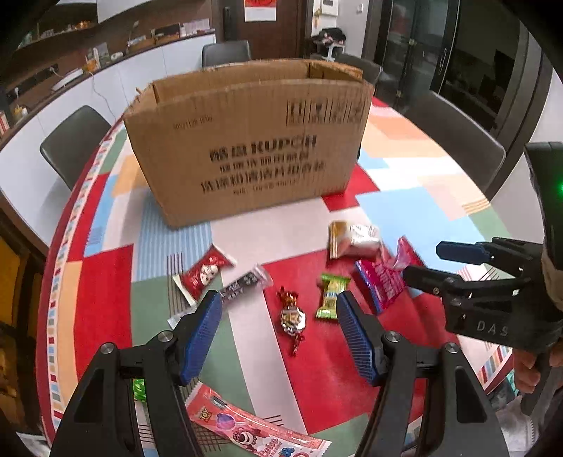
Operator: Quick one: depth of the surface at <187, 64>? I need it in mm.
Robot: 1262
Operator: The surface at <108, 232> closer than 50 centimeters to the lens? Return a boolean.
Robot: True
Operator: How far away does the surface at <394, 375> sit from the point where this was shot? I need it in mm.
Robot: 51
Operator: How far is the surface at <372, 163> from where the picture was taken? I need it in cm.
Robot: 32.7
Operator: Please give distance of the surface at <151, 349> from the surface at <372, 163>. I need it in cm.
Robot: 37.6
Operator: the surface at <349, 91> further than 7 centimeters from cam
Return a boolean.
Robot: True
